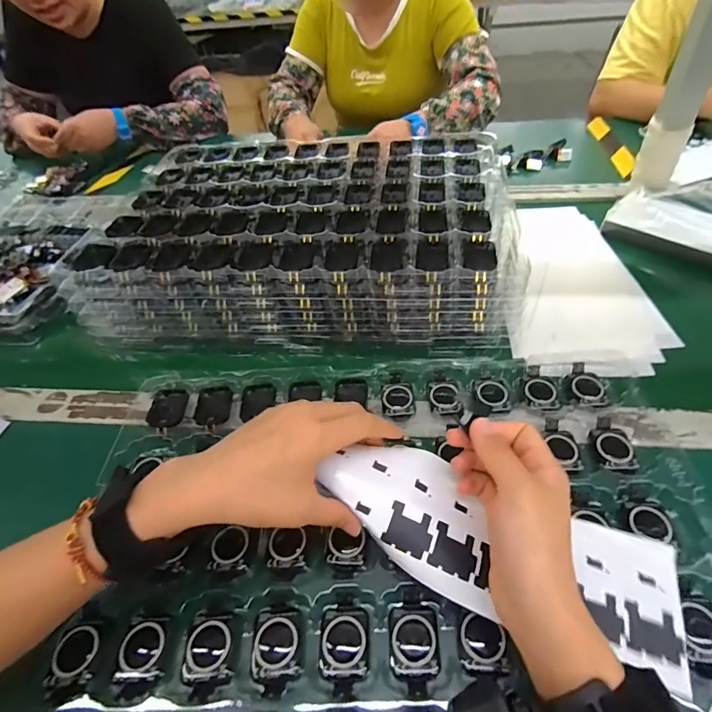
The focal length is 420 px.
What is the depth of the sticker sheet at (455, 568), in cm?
29.0
